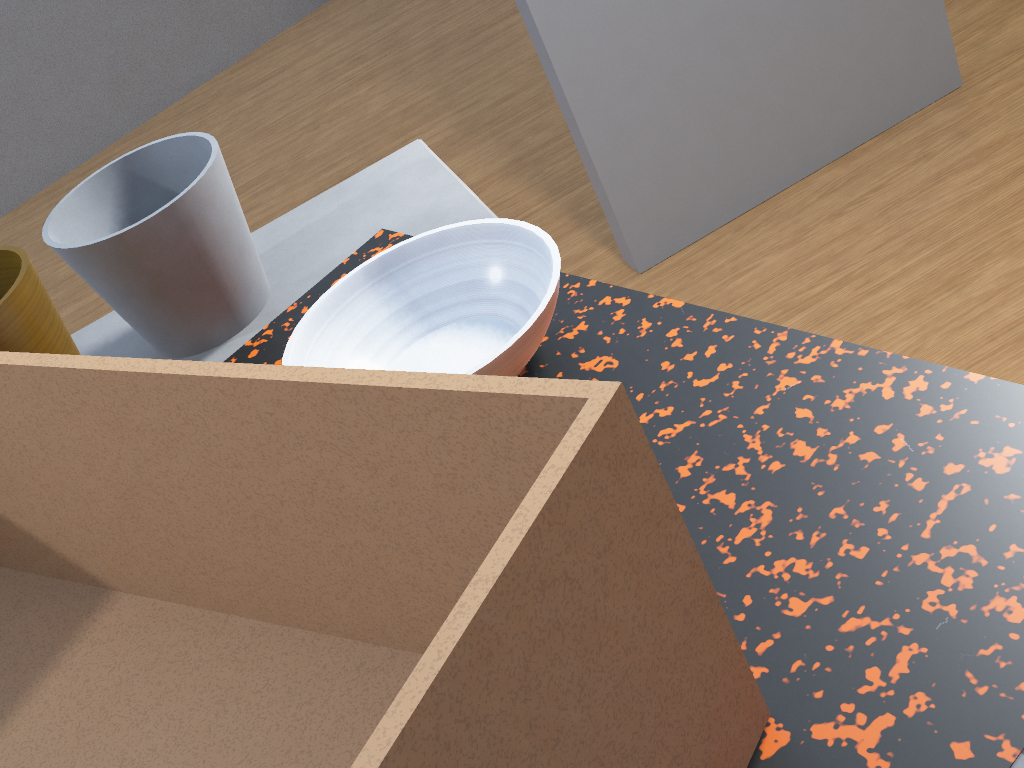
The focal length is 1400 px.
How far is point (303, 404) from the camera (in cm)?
37.0
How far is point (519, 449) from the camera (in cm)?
33.6
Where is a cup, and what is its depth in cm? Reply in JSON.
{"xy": [172, 253], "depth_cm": 62.1}
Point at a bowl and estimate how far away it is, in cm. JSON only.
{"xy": [438, 304], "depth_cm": 58.8}
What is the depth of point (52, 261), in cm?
326.5
